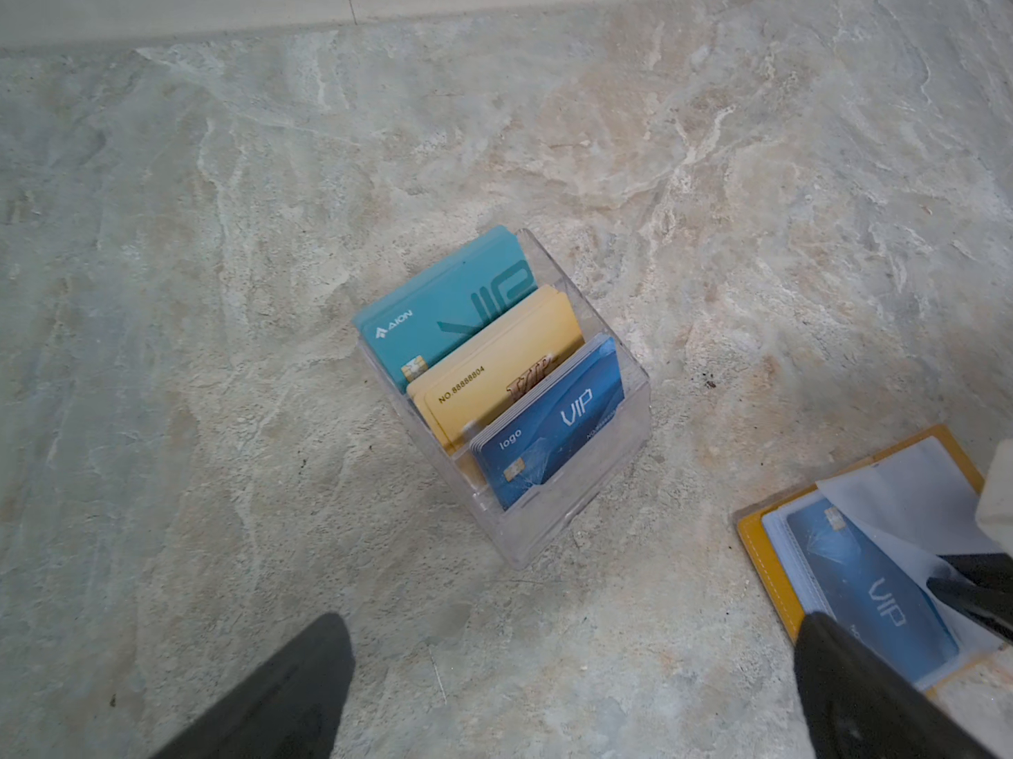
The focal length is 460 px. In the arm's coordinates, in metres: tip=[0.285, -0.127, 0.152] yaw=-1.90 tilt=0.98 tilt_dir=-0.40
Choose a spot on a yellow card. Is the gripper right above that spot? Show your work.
Yellow card: pixel (471, 386)
Going straight down, the gripper lands at: (535, 644)
Error right in the picture: about -0.035 m
Error up in the picture: about 0.099 m
Picture right, in the arm's axes = (cos(yaw), sin(yaw)) = (cos(-1.90), sin(-1.90)) = (-0.323, -0.946)
Picture up, in the arm's axes = (-sin(yaw), cos(yaw)) = (0.946, -0.323)
Move = error right * picture right + error up * picture up = -0.035 * (-0.323, -0.946) + 0.099 * (0.946, -0.323) = (0.105, 0.001) m
Target = tip + move = (0.285, -0.127) + (0.105, 0.001) = (0.390, -0.126) m
Distance to move = sqrt(0.105^2 + 0.001^2) = 0.105 m
Lined up (within 0.02 m)? 0.105 >= 0.02, so no
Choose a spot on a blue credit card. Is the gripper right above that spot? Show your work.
Blue credit card: pixel (449, 302)
Going straight down, the gripper lands at: (535, 644)
Error right in the picture: about -0.048 m
Error up in the picture: about 0.135 m
Picture right, in the arm's axes = (cos(yaw), sin(yaw)) = (cos(-1.90), sin(-1.90)) = (-0.323, -0.946)
Picture up, in the arm's axes = (-sin(yaw), cos(yaw)) = (0.946, -0.323)
Move = error right * picture right + error up * picture up = -0.048 * (-0.323, -0.946) + 0.135 * (0.946, -0.323) = (0.143, 0.002) m
Target = tip + move = (0.285, -0.127) + (0.143, 0.002) = (0.428, -0.125) m
Distance to move = sqrt(0.143^2 + 0.002^2) = 0.143 m
Lined up (within 0.02 m)? 0.143 >= 0.02, so no
